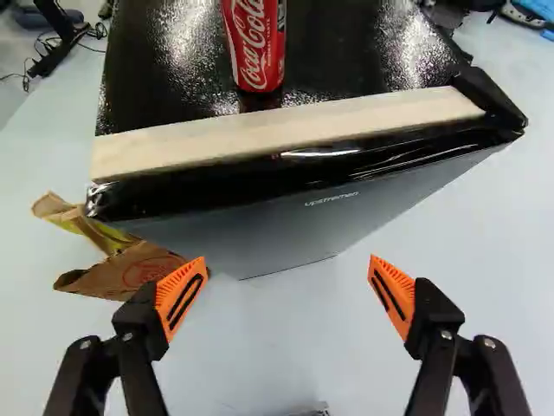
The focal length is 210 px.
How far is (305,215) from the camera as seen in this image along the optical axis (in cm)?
30.2

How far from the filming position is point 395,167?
23.6cm

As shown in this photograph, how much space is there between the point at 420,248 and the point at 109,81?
1.210m

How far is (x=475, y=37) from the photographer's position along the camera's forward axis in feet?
5.611

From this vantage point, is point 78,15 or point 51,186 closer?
point 51,186

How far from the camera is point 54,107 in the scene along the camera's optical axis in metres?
1.221

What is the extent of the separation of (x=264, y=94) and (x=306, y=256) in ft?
1.778

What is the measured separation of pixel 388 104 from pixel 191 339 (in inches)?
38.58

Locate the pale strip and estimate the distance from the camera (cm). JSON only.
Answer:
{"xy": [286, 126], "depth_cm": 21.8}

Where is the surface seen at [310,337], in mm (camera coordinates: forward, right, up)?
(849, 103, -497)

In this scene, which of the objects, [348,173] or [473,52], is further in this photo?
[473,52]

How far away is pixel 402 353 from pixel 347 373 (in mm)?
249

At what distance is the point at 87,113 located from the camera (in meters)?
1.209

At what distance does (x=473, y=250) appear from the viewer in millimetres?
1030

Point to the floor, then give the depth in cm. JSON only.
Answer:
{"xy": [277, 347], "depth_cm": 82.9}

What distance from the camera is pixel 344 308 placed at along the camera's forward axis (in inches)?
35.35

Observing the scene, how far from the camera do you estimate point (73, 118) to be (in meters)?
1.193

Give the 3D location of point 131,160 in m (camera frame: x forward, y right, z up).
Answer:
(0.194, -0.146, 0.053)

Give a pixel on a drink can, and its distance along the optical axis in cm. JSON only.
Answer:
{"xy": [259, 52], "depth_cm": 20.1}

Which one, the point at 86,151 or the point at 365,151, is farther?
the point at 86,151
